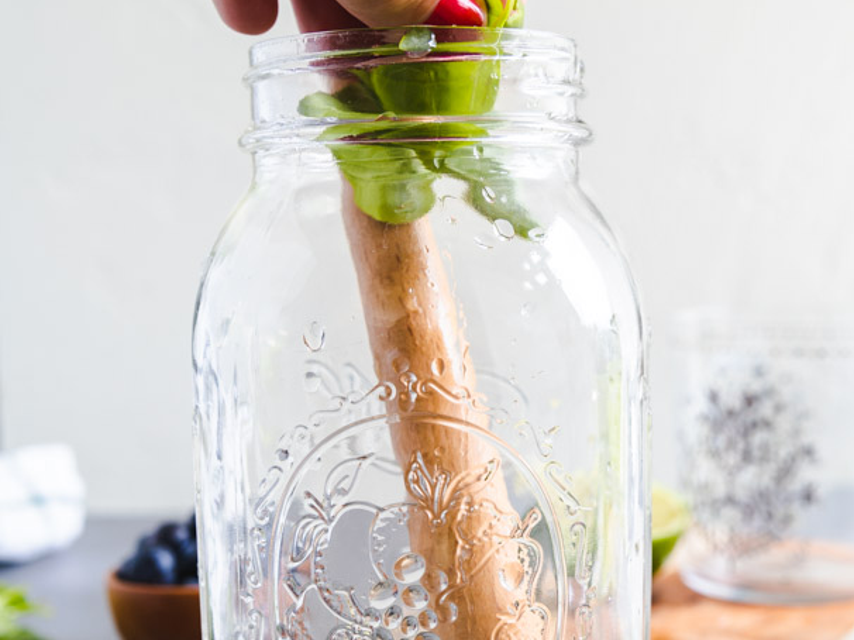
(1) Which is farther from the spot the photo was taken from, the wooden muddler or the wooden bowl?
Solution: the wooden bowl
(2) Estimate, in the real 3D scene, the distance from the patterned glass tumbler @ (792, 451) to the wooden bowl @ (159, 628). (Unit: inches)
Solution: 7.6 inches
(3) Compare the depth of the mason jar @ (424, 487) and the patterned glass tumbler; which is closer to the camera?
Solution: the mason jar
